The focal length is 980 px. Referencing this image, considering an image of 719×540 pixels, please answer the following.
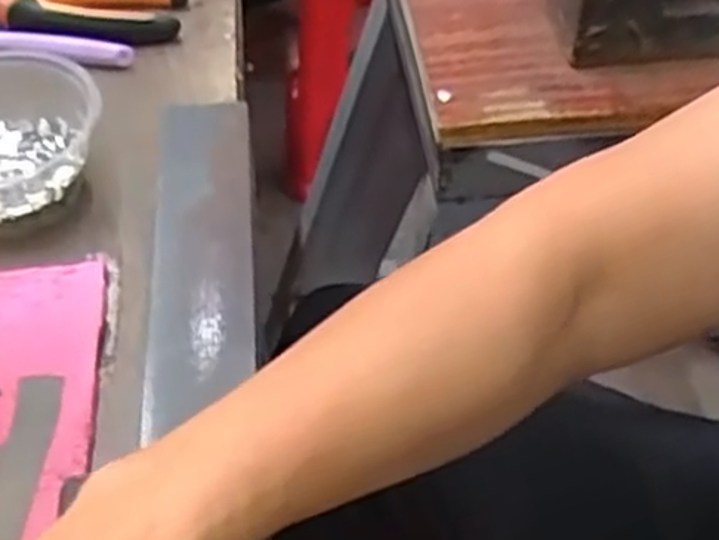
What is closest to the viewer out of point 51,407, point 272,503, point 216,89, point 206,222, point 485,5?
point 272,503

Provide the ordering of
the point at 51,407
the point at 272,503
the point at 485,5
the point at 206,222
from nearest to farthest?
the point at 272,503 → the point at 51,407 → the point at 206,222 → the point at 485,5

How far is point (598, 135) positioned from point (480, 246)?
0.901 ft

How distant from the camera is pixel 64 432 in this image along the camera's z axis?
40.3 cm

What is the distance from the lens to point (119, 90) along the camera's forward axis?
578 millimetres

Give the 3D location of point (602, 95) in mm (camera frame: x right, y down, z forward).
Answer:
(151, -109, 620)

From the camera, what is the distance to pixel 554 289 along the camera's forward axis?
1.178 ft

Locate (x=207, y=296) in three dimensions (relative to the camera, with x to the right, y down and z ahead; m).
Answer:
(-0.071, 0.013, 0.459)

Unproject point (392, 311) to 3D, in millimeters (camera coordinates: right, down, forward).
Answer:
(12, 15, 358)

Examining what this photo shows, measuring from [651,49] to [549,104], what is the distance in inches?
3.08

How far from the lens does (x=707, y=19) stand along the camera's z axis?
62.3 centimetres

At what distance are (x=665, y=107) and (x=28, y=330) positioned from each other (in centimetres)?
40.5

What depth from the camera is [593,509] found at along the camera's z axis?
1.983ft

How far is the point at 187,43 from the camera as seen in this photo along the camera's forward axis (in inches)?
23.75

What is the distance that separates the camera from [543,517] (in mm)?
610

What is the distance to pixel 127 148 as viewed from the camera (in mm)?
527

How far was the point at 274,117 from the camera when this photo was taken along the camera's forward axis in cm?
156.3

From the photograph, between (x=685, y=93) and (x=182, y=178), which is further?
(x=685, y=93)

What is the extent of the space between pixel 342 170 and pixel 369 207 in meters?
0.061

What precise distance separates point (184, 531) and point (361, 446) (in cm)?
7.1

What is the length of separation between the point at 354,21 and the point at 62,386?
96.8 cm

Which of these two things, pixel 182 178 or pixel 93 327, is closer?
pixel 93 327

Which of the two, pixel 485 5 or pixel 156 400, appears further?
pixel 485 5
